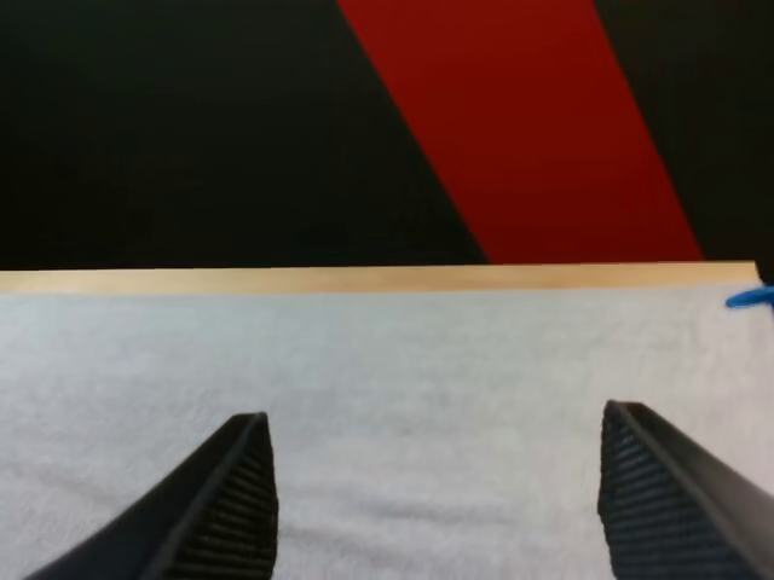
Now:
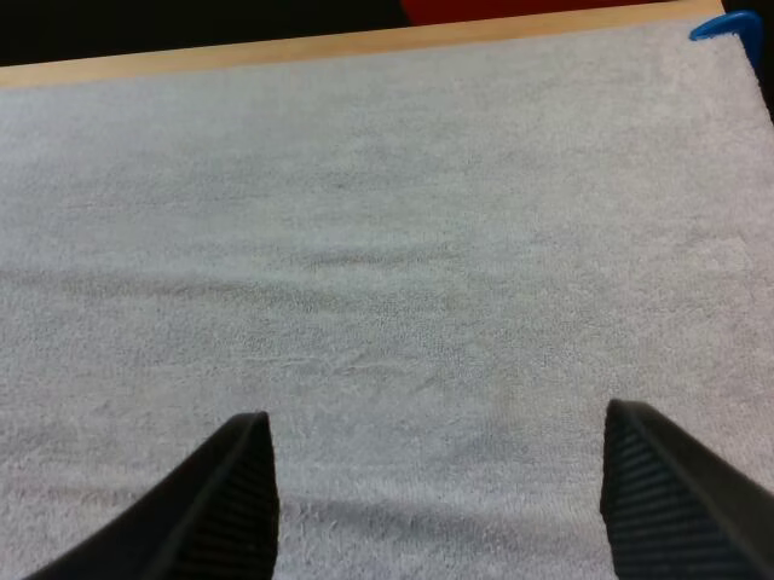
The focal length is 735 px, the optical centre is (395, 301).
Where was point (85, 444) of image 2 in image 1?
out of view
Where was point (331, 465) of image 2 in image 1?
out of view
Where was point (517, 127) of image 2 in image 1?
[565, 386]
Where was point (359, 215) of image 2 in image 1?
[420, 467]
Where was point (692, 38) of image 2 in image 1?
[728, 307]
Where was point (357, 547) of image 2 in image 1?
out of view
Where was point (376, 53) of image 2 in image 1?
[439, 291]
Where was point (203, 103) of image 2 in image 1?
[284, 329]
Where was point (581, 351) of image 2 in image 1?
out of view
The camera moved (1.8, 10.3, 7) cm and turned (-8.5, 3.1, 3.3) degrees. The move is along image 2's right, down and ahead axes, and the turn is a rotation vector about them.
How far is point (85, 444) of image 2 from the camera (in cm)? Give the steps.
Same point in image 1: out of view, so can't triangulate
Depth by eye ~ 41.7 cm
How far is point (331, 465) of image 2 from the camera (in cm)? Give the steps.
Same point in image 1: out of view, so can't triangulate
Depth by eye ~ 38.0 cm
